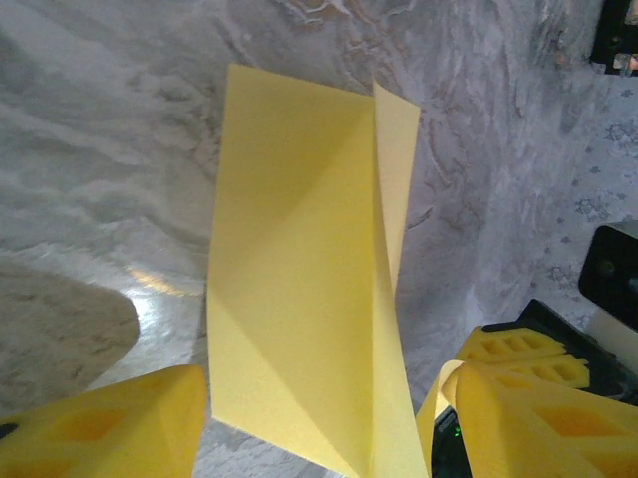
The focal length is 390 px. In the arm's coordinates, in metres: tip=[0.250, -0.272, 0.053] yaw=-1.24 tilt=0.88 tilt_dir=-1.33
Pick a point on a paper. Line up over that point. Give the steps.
Paper: pixel (280, 385)
Spot straight below the gripper: (250, 333)
Gap right in the image ≈ 0.002 m
Gap up in the image ≈ -0.018 m
Image right, in the arm's axes = (cos(yaw), sin(yaw)) = (cos(-1.24), sin(-1.24)) = (0.325, -0.946)
Image up, in the arm's axes = (-sin(yaw), cos(yaw)) = (0.946, 0.325)
Move = gap right × image right + gap up × image up = 0.002 × (0.325, -0.946) + (-0.018) × (0.946, 0.325) = (-0.016, -0.008) m
New position = tip + move = (0.250, -0.272) + (-0.016, -0.008) = (0.234, -0.280) m
Distance to move = √((-0.016)² + (-0.008)²) = 0.018 m
Already lined up (within 0.02 m)? 0.018 < 0.02, so yes
